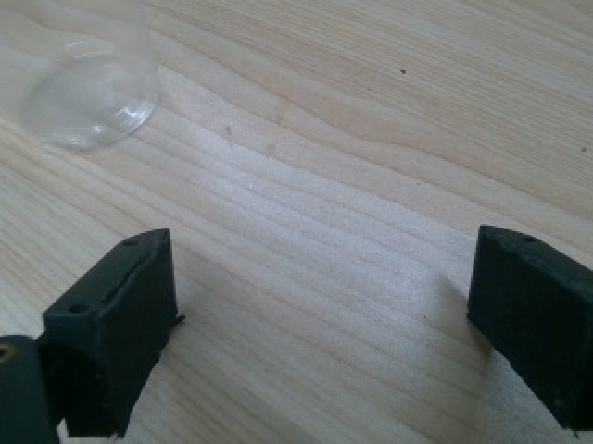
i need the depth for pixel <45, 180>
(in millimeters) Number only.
122
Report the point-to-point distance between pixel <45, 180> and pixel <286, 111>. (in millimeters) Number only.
80
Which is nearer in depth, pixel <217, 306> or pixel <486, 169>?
pixel <217, 306>
